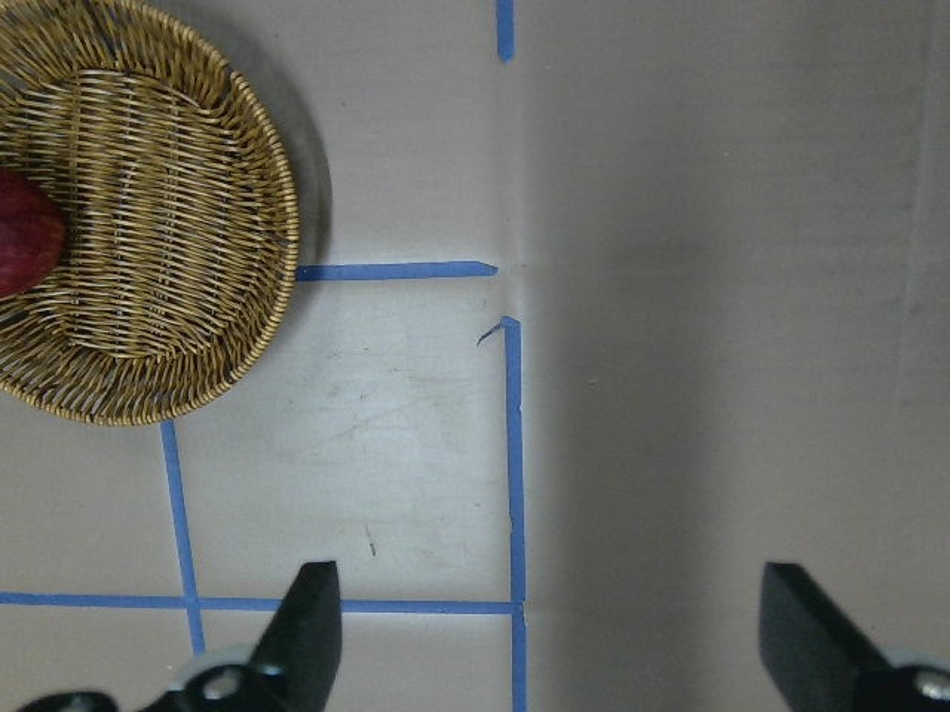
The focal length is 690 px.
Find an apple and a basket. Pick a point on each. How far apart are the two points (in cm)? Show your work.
Apple: pixel (31, 218), depth ≈ 39.3 cm
Basket: pixel (129, 119), depth ≈ 41.8 cm
Gap across the image ≈ 7.8 cm
Depth gap = 41.8 − 39.3 = 2.5 cm
Distance = √(gap across the image² + depth gap²) = √(7.8² + 2.5²) = 8.2 cm
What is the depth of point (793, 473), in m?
0.439
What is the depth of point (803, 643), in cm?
12.0
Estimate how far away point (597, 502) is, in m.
0.454
